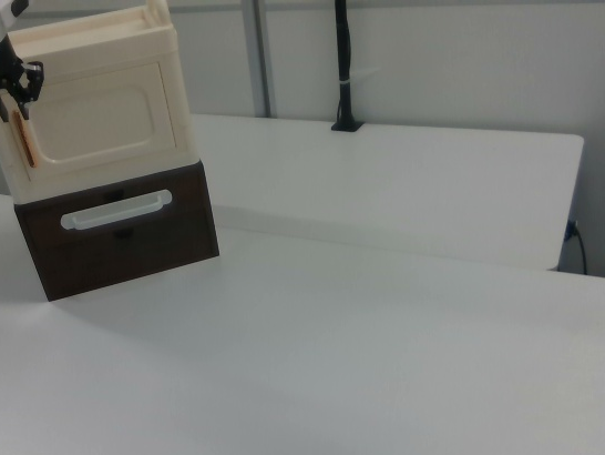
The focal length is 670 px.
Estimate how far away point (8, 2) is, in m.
0.89
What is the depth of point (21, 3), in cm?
91.3
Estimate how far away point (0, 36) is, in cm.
89.7
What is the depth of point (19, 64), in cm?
98.2
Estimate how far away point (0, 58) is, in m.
0.93
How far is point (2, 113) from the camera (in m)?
1.05
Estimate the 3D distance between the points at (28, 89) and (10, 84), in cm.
4.5
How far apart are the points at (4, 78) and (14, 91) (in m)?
0.03
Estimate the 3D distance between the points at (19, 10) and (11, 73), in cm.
9.9
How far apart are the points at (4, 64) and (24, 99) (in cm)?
9.8
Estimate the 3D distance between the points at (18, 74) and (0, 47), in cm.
7.1
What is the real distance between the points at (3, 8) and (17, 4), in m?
0.03
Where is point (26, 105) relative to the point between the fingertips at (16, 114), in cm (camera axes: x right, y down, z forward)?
2.4, -0.8, -2.5
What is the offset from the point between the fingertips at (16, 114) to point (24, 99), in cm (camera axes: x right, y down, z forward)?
2.8, -1.5, -4.1
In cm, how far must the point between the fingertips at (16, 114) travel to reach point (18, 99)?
5.5
